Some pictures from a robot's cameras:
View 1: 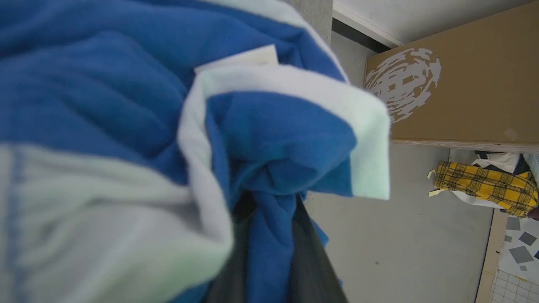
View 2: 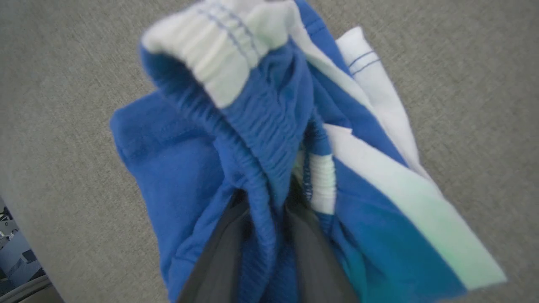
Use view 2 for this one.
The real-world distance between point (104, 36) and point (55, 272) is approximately 16.9 cm.
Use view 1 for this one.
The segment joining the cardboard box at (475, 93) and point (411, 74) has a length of 15.2 cm.
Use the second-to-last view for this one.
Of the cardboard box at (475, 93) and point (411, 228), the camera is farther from point (411, 228).
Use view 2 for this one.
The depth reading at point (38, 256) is 14.4 cm.
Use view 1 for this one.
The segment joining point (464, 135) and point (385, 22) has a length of 30.1 cm.
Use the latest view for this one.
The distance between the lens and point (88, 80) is 12.5 cm.
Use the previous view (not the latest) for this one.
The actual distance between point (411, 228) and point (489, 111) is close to 58.3 cm.
